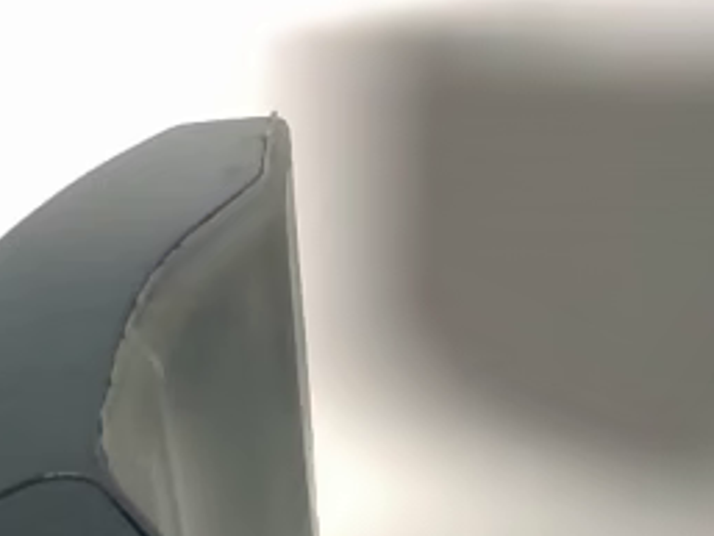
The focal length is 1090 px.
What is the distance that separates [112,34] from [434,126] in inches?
2.43

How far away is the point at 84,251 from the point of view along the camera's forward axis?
3.60 inches

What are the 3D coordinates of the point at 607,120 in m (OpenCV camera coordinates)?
(0.044, -0.026, 0.196)

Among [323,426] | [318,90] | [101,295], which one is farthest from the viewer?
[323,426]

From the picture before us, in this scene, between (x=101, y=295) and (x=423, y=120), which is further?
(x=423, y=120)

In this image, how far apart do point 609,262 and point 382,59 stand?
0.059 m

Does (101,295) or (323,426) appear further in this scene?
(323,426)

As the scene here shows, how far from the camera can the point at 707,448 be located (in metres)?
0.233

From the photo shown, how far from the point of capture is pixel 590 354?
0.732 ft

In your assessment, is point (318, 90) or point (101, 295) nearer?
point (101, 295)

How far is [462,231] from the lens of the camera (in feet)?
0.692

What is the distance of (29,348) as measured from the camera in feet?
0.270

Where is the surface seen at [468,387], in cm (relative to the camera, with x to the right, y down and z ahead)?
(2.3, 2.5, 23.1)

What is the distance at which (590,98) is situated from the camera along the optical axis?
0.194m

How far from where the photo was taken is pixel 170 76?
0.200 metres

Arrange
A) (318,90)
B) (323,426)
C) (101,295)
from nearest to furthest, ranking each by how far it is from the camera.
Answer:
(101,295), (318,90), (323,426)

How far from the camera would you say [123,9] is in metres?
0.194

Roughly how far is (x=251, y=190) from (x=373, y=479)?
0.520 ft

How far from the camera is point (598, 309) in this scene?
0.217m

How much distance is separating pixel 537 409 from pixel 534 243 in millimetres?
41

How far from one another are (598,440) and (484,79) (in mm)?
86

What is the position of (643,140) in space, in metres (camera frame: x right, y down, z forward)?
(0.051, -0.023, 0.197)

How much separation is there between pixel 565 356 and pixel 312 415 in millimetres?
55
